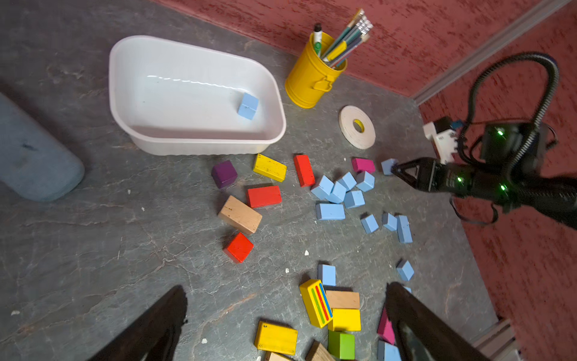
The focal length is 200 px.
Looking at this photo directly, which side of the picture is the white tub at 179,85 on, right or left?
Left.

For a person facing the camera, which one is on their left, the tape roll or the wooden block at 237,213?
The tape roll.

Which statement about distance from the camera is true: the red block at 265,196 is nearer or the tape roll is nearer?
The red block is nearer.

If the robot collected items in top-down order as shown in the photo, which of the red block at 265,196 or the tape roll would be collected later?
The red block.

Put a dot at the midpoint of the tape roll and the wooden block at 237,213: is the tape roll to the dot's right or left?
Right.

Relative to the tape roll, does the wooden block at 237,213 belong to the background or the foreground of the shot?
The foreground.

